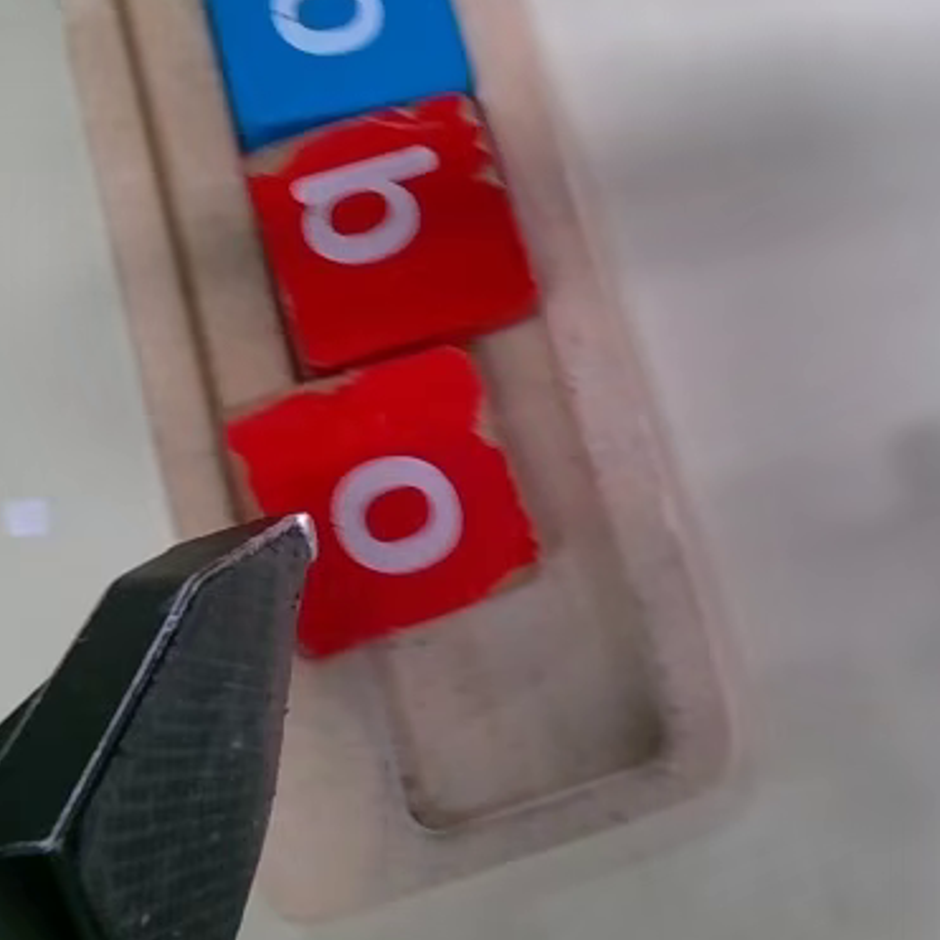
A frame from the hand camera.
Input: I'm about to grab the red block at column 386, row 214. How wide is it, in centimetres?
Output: 3.1 centimetres.
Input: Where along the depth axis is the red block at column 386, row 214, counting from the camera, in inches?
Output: 5.0 inches.
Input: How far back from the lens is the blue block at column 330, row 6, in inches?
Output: 5.2 inches.
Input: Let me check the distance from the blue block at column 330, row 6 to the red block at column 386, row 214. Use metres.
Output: 0.031 metres.
